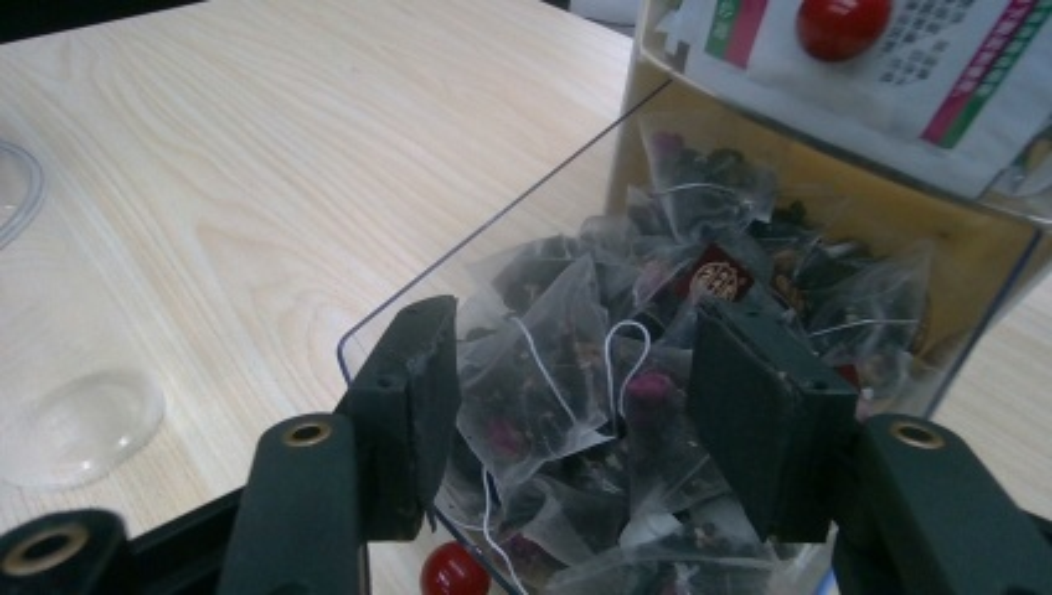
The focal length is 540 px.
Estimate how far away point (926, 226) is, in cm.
16.0
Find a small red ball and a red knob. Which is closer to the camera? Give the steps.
Small red ball: at (452, 571), depth ≈ 13.0 cm
Red knob: at (839, 28), depth ≈ 11.0 cm
Comparison: 11.0 < 13.0
Closer: red knob
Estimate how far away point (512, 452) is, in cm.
13.3
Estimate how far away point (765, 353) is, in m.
0.080
